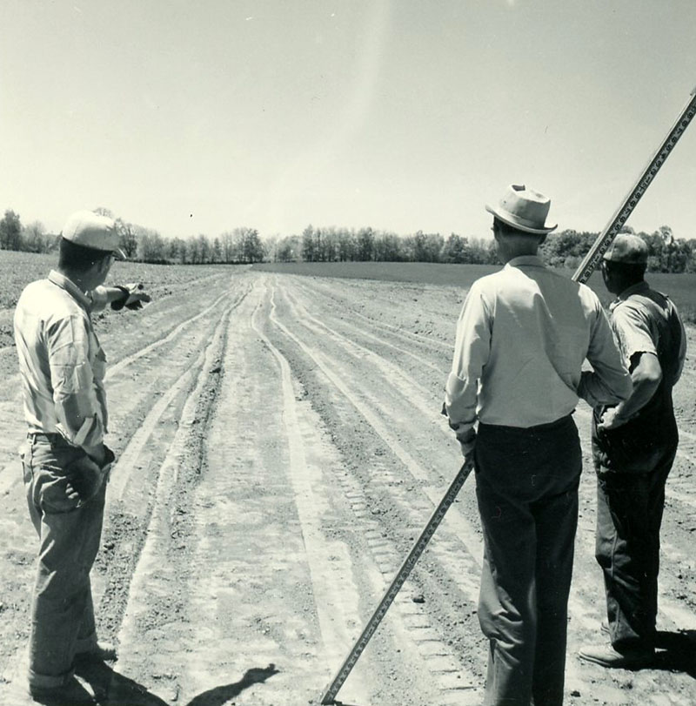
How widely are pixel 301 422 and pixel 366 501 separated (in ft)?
8.85

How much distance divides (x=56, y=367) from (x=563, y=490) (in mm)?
2246

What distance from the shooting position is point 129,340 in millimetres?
14516

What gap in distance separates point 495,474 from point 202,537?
2.98 meters

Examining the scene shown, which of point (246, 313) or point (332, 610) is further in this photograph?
point (246, 313)

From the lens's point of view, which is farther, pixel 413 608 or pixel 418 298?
pixel 418 298

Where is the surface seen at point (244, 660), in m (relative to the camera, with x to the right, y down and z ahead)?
(-0.56, 1.66, 3.57)

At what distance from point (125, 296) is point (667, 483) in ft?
17.3

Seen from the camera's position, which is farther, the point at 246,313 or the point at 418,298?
the point at 418,298

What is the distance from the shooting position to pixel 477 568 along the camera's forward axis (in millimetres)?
4684

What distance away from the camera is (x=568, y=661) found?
3633 mm

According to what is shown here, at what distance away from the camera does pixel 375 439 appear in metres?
7.80

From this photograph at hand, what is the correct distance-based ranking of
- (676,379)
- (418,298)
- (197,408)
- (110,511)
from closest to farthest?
1. (676,379)
2. (110,511)
3. (197,408)
4. (418,298)

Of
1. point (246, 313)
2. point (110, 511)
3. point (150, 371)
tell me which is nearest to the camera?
point (110, 511)

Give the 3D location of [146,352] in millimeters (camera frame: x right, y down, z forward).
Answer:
(-3996, -17, 13078)

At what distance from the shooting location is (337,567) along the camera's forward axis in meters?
4.67

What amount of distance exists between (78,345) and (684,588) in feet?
13.6

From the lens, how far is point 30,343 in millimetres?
2977

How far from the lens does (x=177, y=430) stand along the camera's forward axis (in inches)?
311

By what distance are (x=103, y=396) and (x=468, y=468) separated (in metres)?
1.73

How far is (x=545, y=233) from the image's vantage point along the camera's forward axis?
9.35 feet

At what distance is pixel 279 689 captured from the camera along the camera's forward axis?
3.34 metres

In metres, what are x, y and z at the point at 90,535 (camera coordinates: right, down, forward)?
(-1.26, 0.89, 3.23)
